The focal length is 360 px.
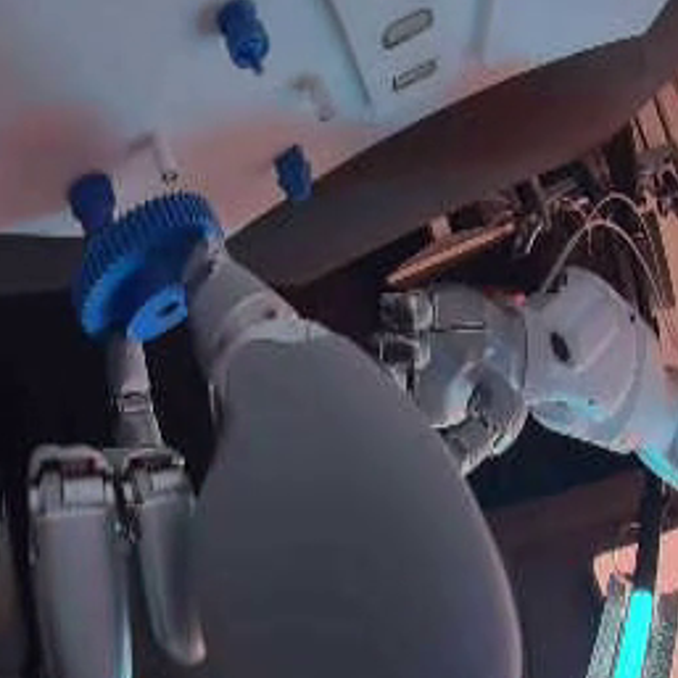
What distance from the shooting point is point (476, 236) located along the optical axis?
5.119ft

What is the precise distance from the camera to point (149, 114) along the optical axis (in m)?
0.122

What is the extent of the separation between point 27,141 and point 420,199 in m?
0.430

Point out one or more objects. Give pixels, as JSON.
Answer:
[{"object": "gear", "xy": [146, 259]}]

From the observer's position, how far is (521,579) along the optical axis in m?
2.111

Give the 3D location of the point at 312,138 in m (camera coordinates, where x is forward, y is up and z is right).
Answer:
(0.210, 0.098, -0.011)

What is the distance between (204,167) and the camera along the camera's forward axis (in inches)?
7.14

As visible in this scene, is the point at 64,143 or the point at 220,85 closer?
the point at 64,143

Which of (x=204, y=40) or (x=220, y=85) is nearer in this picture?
(x=204, y=40)

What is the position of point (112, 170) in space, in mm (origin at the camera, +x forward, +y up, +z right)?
(136, 68, -99)

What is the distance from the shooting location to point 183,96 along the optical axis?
0.124 metres

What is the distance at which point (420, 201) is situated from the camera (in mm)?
466

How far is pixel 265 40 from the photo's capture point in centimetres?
10.4

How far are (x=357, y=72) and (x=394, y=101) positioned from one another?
1.36 inches

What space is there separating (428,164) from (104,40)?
1.014ft

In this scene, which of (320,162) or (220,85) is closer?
(220,85)

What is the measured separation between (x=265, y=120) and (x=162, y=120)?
2.22 inches

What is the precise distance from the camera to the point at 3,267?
0.146 meters
